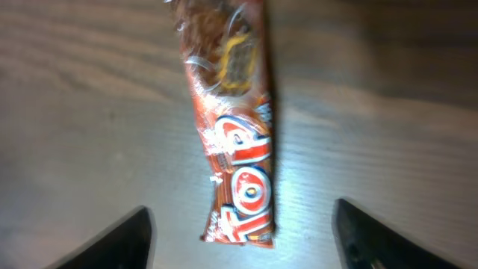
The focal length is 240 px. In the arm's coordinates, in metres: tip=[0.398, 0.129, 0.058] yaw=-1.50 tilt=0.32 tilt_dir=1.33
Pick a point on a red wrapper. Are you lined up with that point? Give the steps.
Red wrapper: pixel (219, 25)
Spot straight below the gripper: (265, 163)
Error right in the image ~ -0.027 m
Error up in the image ~ 0.076 m
Image right, in the arm's axes = (cos(yaw), sin(yaw)) = (cos(-1.50), sin(-1.50)) = (0.071, -0.997)
Image up, in the arm's axes = (-sin(yaw), cos(yaw)) = (0.997, 0.071)
Move = error right * image right + error up * image up = -0.027 * (0.071, -0.997) + 0.076 * (0.997, 0.071) = (0.074, 0.032) m
Target = tip + move = (0.398, 0.129) + (0.074, 0.032) = (0.472, 0.161) m
Length of the move = sqrt(0.074**2 + 0.032**2) = 0.081 m
Lined up (within 0.02 m)? 0.081 >= 0.02, so no
